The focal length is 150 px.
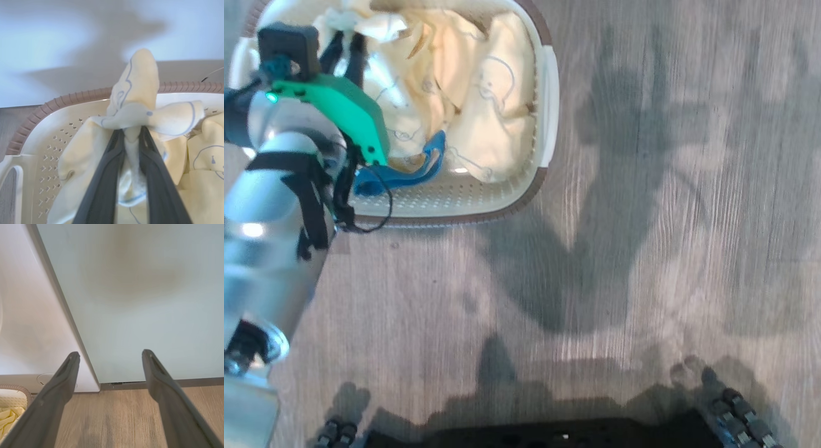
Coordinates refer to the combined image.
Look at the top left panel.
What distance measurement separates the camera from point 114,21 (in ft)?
0.427

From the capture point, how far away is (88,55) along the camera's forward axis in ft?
0.581

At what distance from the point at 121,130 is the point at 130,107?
0.044 feet

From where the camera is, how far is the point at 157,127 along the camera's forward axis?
0.081 metres

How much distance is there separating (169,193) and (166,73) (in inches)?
7.93

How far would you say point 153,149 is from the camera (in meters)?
0.076

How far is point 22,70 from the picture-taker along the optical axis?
0.671 ft

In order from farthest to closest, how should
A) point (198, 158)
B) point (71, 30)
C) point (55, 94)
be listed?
point (55, 94) > point (198, 158) > point (71, 30)

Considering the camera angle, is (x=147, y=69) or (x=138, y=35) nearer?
(x=147, y=69)

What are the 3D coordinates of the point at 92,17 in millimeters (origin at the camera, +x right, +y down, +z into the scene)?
(-16, -79, 127)

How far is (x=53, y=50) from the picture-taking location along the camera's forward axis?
168mm

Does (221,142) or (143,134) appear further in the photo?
(221,142)

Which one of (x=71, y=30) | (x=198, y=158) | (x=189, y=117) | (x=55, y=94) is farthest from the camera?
(x=55, y=94)

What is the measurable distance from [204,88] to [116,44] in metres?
0.116

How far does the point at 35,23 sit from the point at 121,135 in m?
0.122

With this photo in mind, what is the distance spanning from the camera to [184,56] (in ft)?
0.590

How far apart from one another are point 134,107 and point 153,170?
3.3 centimetres

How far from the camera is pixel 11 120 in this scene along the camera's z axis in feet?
1.072

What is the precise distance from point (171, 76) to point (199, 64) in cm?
4.4

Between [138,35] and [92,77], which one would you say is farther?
[92,77]

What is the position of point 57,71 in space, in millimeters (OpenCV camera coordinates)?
(-71, -53, 210)

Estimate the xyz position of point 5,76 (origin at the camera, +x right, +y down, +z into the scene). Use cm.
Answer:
(-14.0, -4.8, 21.8)

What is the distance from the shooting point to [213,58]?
0.186 meters
